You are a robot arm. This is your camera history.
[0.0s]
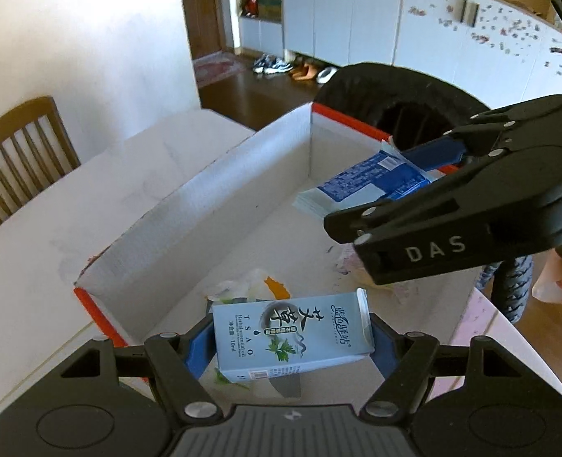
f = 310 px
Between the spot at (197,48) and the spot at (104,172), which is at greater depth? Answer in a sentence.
Between the spot at (197,48) and the spot at (104,172), the one lying at greater depth is the spot at (197,48).
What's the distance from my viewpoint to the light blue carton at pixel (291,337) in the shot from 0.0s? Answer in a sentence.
The distance between the lens and the light blue carton at pixel (291,337) in the shot from 0.0s is 112 millimeters.
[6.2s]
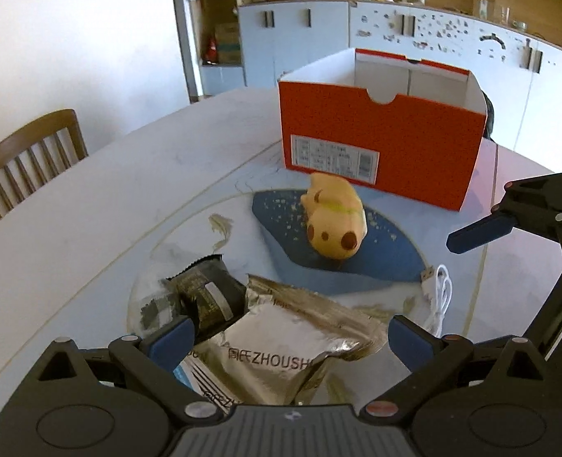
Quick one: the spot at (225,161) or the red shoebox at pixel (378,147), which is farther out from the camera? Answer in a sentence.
Of the red shoebox at pixel (378,147) and the spot at (225,161), the more distant from the viewpoint is the spot at (225,161).
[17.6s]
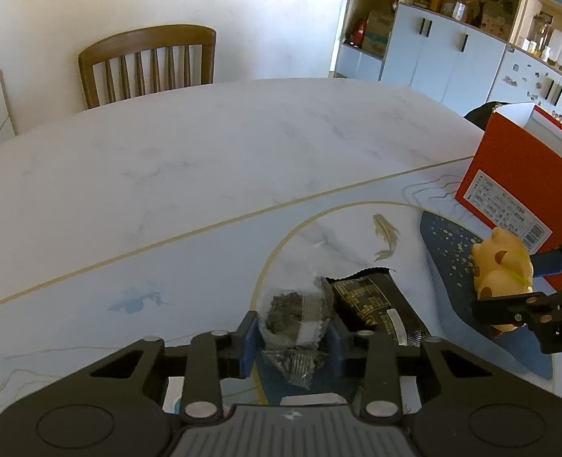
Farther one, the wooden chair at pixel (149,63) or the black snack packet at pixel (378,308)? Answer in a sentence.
When the wooden chair at pixel (149,63) and the black snack packet at pixel (378,308) are compared by camera distance, the farther is the wooden chair.
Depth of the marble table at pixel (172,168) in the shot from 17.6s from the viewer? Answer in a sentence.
The camera sees the marble table at pixel (172,168) in the shot from 17.6s at a depth of 277 millimeters.
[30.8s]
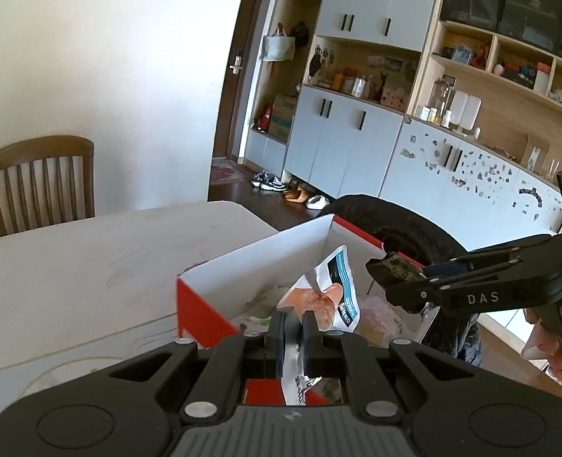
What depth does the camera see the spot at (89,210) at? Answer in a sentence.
The distance from the camera to the spot at (89,210) is 1003 millimeters.
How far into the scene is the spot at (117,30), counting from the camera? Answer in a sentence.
The distance between the lens and the spot at (117,30) is 772 millimeters.
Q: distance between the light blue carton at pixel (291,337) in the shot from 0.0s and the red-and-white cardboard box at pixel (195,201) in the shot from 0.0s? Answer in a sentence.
As the crow flies, the light blue carton at pixel (291,337) in the shot from 0.0s to the red-and-white cardboard box at pixel (195,201) in the shot from 0.0s is 162 millimeters.
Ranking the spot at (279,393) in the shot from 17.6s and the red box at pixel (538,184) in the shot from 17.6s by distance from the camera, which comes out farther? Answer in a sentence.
Measured from the camera, the farther of the spot at (279,393) in the shot from 17.6s and the red box at pixel (538,184) in the shot from 17.6s is the red box at pixel (538,184) in the shot from 17.6s.
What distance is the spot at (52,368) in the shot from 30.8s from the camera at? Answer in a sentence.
The spot at (52,368) in the shot from 30.8s lies at roughly 251 millimeters from the camera.
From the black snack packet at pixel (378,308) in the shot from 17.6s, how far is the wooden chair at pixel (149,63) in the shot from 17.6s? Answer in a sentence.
Measured in 3D, the distance from the black snack packet at pixel (378,308) in the shot from 17.6s to the wooden chair at pixel (149,63) in the shot from 17.6s is 1032 millimeters.
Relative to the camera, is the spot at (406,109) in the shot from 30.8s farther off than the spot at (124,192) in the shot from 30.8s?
Yes
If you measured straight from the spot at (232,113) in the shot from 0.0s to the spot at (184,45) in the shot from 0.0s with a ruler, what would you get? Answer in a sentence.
The distance separating the spot at (232,113) in the shot from 0.0s and the spot at (184,45) in the shot from 0.0s is roughly 925 millimeters.
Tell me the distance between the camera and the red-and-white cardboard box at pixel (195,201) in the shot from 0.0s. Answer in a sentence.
The red-and-white cardboard box at pixel (195,201) in the shot from 0.0s has a depth from the camera of 243 millimeters.
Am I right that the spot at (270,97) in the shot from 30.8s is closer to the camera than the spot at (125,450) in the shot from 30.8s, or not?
No
